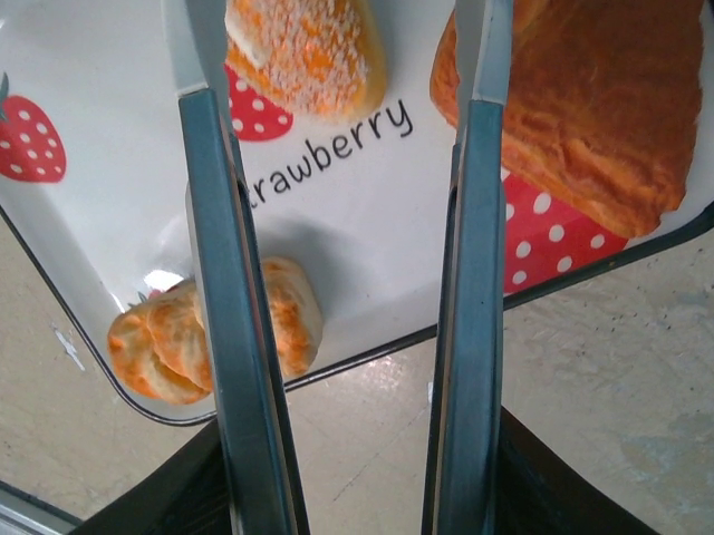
If the croissant near (x=590, y=100) and the sugared loaf near (x=301, y=45) swapped places, which way would the croissant near (x=590, y=100) have to move across the image, right or left?
[1] right
[2] left
Answer: 2
Relative to the croissant near (x=590, y=100), does the gripper go away from or toward it when sliding slightly left in the camera's view?
[1] toward
[2] away from
Answer: 2
